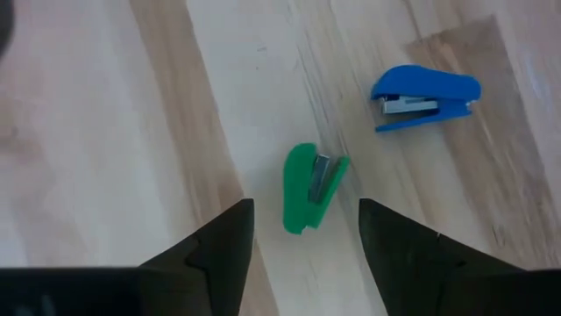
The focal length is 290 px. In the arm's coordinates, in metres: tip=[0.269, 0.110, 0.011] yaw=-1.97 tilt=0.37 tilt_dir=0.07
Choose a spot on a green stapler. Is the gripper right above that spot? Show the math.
Green stapler: pixel (312, 186)
Going straight down, the gripper lands at: (310, 206)
Error right in the image ≈ 0.000 m
Error up in the image ≈ 0.008 m
Image right, in the arm's axes = (cos(yaw), sin(yaw)) = (cos(-1.97), sin(-1.97)) = (-0.389, -0.921)
Image up, in the arm's axes = (-sin(yaw), cos(yaw)) = (0.921, -0.389)
Move = error right × image right + error up × image up = 0.000 × (-0.389, -0.921) + 0.008 × (0.921, -0.389) = (0.007, -0.003) m
Goal = tip + move = (0.269, 0.110) + (0.007, -0.003) = (0.276, 0.107) m
Distance to move = √(0.007² + (-0.003)²) = 0.008 m
Lined up (within 0.02 m)? 0.008 < 0.02, so yes
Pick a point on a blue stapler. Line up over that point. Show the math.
Blue stapler: pixel (428, 96)
Going straight down, the gripper lands at: (310, 206)
Error right in the image ≈ 0.045 m
Error up in the image ≈ 0.044 m
Image right, in the arm's axes = (cos(yaw), sin(yaw)) = (cos(-1.97), sin(-1.97)) = (-0.389, -0.921)
Image up, in the arm's axes = (-sin(yaw), cos(yaw)) = (0.921, -0.389)
Move = error right × image right + error up × image up = 0.045 × (-0.389, -0.921) + 0.044 × (0.921, -0.389) = (0.023, -0.059) m
Goal = tip + move = (0.269, 0.110) + (0.023, -0.059) = (0.292, 0.051) m
Distance to move = √(0.023² + (-0.059)²) = 0.063 m
Already lined up (within 0.02 m)? 0.063 ≥ 0.02, so no
